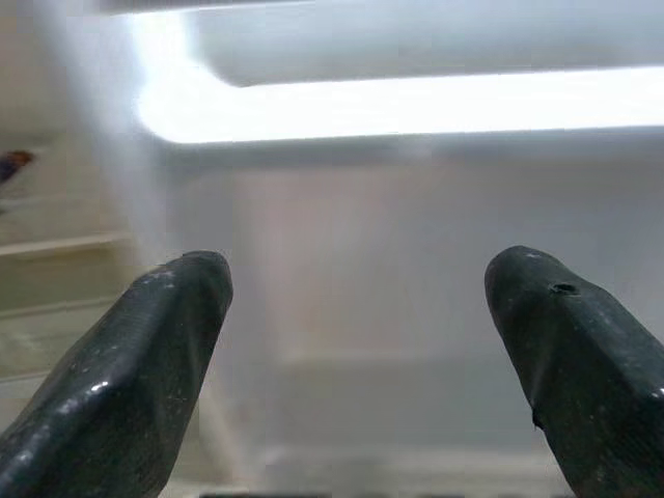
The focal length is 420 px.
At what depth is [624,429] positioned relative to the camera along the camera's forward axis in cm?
5.8

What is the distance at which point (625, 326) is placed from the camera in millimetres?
64

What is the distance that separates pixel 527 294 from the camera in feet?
0.271

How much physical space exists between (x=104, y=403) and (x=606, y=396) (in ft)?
0.229

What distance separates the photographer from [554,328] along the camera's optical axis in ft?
0.240

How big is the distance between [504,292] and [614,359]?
33mm

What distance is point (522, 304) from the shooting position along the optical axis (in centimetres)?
8.4

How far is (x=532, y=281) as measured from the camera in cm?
8.2

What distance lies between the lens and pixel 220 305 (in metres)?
0.095

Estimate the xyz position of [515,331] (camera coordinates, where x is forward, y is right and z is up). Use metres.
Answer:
(0.087, 0.037, -0.017)

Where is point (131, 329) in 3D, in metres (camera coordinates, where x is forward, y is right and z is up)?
(0.063, -0.031, -0.012)

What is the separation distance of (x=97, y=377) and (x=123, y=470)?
0.015 metres

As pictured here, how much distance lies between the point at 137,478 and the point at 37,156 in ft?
1.530

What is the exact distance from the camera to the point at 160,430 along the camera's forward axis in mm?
66

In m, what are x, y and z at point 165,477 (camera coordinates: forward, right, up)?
(0.073, -0.030, -0.040)

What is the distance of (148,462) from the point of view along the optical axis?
6.4 centimetres
